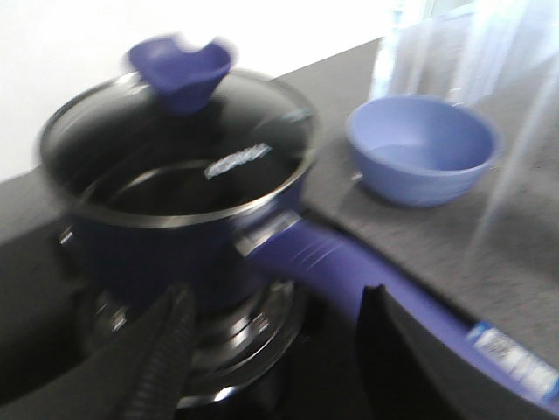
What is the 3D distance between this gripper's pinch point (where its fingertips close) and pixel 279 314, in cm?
22.4

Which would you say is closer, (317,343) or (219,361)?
(219,361)

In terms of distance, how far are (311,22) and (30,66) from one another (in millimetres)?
411

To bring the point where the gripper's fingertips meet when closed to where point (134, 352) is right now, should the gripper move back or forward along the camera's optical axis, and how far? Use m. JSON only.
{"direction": "back", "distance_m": 0.038}

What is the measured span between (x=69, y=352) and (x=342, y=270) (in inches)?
9.67

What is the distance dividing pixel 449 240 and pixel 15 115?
45.0 centimetres

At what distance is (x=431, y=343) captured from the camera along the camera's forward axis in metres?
0.085

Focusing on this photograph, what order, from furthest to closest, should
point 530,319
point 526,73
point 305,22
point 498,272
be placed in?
point 526,73
point 305,22
point 498,272
point 530,319

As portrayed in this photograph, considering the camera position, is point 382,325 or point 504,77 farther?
point 504,77

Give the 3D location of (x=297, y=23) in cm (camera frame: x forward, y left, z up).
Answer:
(65.7, -2.6, 25.7)

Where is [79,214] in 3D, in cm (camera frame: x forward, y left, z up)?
(21.7, 10.1, -1.1)

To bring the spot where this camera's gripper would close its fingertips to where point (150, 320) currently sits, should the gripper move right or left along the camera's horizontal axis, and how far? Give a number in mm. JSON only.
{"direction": "left", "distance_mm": 26}

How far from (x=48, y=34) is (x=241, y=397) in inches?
14.93

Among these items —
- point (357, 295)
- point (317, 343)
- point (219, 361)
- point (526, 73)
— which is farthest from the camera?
point (526, 73)

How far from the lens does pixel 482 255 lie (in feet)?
1.330

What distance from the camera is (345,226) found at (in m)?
0.428

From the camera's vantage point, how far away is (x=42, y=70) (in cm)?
43.8

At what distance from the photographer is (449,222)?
437mm

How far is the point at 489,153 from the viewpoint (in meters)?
0.425

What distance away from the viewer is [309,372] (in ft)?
1.013

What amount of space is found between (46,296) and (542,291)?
422mm

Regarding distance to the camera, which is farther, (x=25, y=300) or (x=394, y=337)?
(x=25, y=300)

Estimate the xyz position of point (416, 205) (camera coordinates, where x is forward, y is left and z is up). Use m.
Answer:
(0.426, -0.134, -0.013)

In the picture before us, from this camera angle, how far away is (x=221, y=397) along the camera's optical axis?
29.1cm

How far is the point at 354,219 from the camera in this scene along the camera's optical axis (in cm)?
43.8

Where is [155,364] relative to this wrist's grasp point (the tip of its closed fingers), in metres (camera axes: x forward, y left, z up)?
(-0.036, 0.022, 0.001)

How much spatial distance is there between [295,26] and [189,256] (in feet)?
1.702
